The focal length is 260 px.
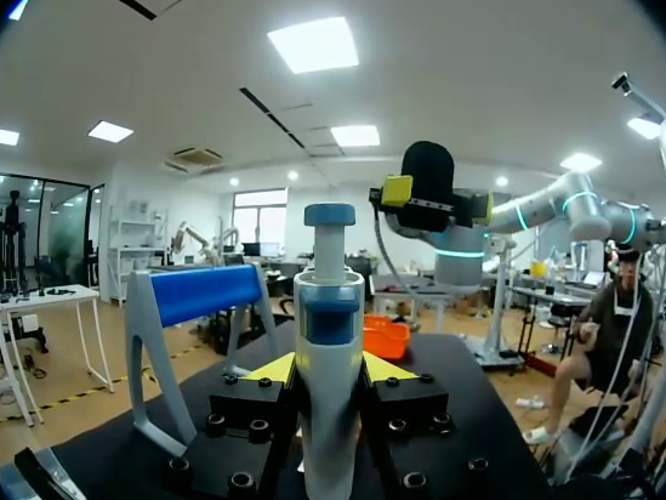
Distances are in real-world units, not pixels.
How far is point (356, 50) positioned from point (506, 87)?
4.808 feet

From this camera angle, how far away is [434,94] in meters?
2.126

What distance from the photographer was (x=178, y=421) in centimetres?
21.7

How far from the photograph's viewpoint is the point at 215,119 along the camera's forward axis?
8.806 ft

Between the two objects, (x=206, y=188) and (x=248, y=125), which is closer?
(x=248, y=125)

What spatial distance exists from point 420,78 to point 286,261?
183.33 inches

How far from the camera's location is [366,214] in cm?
557.6

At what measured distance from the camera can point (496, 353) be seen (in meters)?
2.074

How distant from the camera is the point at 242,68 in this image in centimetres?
178.9

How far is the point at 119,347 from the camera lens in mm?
1812

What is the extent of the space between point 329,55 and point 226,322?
2.598m

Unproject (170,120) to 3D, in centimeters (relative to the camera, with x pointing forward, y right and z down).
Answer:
(247.6, -203.0, -165.7)

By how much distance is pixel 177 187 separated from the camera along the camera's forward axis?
4771 millimetres

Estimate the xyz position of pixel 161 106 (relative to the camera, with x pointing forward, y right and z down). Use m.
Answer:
(2.113, -1.926, -1.665)

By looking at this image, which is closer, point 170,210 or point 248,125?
point 248,125

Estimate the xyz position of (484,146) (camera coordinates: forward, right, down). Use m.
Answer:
(3.090, 2.222, -1.536)

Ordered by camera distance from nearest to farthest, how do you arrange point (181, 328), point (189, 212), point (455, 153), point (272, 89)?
point (272, 89)
point (181, 328)
point (455, 153)
point (189, 212)

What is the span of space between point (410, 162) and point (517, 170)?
181.62 inches

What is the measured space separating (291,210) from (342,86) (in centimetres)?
405.3

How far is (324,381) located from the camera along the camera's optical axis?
9.1 centimetres

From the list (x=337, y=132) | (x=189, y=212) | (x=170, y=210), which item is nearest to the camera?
(x=337, y=132)

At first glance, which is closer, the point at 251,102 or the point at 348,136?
the point at 251,102

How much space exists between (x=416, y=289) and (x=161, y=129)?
3.652m
